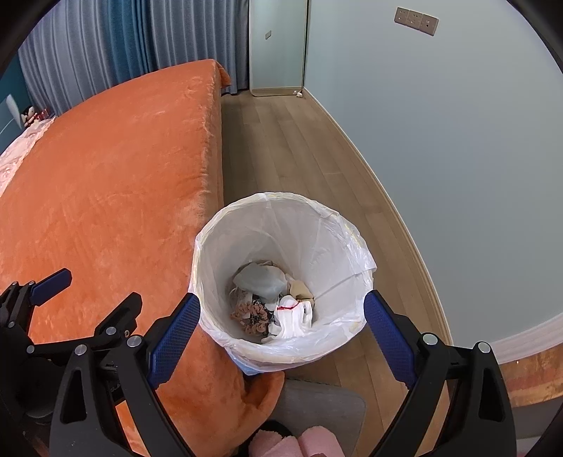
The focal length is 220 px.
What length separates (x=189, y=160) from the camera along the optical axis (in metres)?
0.451

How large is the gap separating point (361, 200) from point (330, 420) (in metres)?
0.990

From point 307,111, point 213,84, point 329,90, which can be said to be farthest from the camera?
point 307,111

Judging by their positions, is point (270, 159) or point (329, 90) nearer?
point (270, 159)

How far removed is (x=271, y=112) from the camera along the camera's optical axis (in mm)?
1503

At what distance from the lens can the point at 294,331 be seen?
14.74 inches

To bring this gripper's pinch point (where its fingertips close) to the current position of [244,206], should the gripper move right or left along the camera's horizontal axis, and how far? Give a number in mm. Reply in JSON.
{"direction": "left", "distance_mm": 60}

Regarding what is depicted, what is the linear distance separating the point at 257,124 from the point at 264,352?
149.4cm

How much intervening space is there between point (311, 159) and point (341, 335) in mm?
1135

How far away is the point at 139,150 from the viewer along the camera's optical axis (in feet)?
1.511

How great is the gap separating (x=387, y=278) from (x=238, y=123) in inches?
53.43

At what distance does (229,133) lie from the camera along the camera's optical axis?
131.7 centimetres

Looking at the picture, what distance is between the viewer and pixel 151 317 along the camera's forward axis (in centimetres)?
26.2

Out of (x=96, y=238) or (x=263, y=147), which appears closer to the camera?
(x=96, y=238)

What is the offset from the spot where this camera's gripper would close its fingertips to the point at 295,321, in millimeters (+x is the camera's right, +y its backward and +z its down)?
(22, -256, 122)

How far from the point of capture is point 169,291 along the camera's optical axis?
0.289 m

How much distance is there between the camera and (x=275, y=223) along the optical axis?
0.386 m

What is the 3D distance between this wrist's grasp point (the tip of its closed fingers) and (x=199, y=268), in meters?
0.175

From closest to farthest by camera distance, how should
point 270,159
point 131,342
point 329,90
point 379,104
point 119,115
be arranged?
point 131,342 → point 119,115 → point 379,104 → point 270,159 → point 329,90

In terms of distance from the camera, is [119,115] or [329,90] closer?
[119,115]

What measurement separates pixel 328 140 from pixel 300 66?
0.954 metres

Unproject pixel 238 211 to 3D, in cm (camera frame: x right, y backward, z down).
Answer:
(-6.7, -32.3, -3.8)

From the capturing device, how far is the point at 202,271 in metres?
0.273

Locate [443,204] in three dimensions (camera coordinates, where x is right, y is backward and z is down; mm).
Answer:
(614, -666, -121)

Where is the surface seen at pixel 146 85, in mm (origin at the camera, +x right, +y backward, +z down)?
(-721, -776, -795)

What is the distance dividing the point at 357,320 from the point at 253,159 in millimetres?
1101

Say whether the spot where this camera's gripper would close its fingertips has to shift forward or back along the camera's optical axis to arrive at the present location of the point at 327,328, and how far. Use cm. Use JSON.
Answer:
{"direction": "forward", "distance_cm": 12.6}
